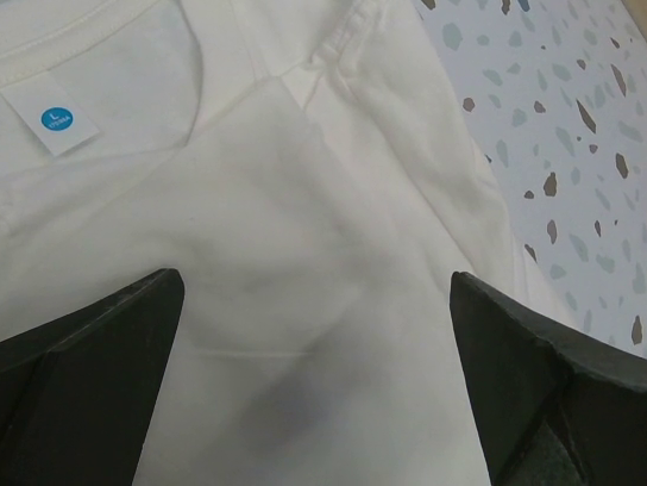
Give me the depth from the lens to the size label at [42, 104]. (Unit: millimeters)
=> About 148 millimeters from the camera.
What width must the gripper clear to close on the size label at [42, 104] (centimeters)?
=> Best guess: 1.6 centimeters.
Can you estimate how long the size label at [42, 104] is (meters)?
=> Around 0.026 meters long.
